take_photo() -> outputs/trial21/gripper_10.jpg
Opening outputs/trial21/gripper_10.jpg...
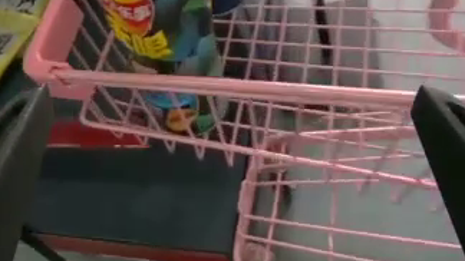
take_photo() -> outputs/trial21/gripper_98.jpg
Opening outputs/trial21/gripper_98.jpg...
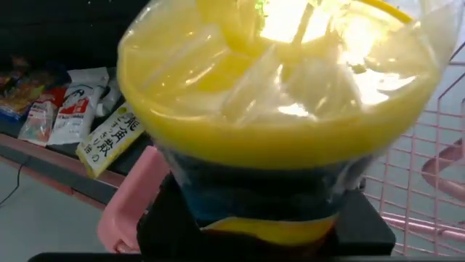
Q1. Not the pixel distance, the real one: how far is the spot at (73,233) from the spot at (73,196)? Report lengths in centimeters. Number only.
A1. 15.9

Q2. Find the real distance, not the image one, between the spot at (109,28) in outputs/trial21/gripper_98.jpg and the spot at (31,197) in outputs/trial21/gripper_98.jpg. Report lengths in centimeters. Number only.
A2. 111.5

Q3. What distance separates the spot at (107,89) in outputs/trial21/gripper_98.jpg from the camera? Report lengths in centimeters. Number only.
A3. 62.5

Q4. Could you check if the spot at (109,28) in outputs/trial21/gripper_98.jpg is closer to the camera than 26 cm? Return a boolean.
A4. false

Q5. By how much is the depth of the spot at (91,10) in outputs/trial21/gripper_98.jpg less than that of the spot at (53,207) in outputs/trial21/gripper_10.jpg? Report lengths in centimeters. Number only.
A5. 43.5

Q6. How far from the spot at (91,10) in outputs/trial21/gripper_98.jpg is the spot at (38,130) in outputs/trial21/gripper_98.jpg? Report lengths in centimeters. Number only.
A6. 34.5

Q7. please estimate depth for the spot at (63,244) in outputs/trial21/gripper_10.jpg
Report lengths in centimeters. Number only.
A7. 99.9

